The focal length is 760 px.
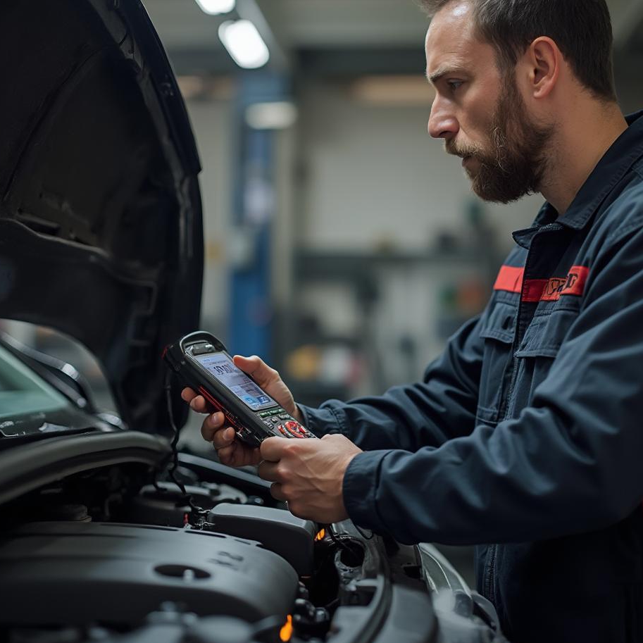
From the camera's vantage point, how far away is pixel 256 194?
6616 mm

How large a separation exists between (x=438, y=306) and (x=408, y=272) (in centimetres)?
41

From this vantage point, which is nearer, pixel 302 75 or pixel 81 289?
pixel 81 289

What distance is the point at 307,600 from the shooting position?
114cm

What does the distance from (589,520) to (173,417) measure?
0.94 metres

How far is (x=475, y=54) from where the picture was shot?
50.2 inches

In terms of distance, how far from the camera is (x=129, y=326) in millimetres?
1761

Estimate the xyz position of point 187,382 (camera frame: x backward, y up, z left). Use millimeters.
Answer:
(-1333, -107, 234)

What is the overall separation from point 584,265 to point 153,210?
917mm

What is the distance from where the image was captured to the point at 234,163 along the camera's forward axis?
22.2 ft

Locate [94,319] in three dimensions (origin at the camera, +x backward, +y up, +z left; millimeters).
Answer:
(-1730, 5, 517)

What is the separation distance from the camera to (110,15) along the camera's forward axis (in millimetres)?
1198

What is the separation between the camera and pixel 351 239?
282 inches

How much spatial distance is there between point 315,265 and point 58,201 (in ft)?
17.9

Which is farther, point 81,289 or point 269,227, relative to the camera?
point 269,227

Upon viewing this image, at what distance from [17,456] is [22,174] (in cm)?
55

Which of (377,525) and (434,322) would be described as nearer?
(377,525)

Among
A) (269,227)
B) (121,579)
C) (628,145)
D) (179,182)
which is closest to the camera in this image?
(121,579)

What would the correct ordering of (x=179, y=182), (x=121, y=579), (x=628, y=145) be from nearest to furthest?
(x=121, y=579) → (x=628, y=145) → (x=179, y=182)

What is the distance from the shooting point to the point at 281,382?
1481 millimetres

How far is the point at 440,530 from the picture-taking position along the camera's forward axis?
1.00 m

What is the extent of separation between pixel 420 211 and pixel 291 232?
120 centimetres

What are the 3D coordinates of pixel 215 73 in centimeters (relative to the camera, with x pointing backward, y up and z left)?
(-673, 220, 94)
